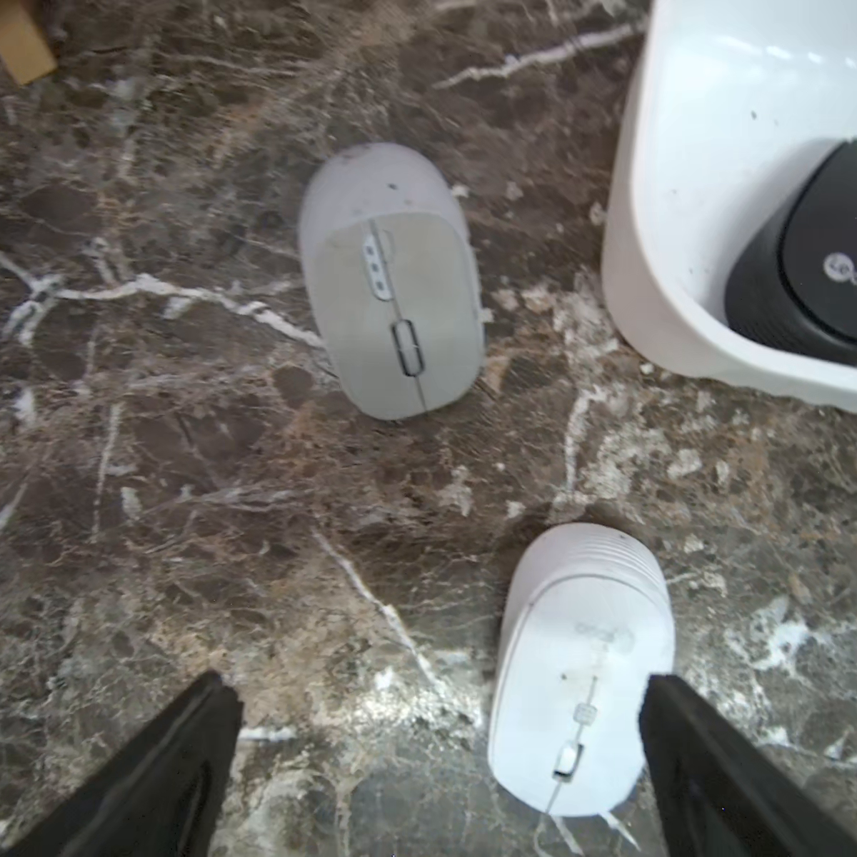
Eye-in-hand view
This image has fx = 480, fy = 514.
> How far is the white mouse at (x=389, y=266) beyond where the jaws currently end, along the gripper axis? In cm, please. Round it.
11 cm
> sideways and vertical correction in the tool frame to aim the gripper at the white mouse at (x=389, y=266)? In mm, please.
17 mm left / 60 mm up
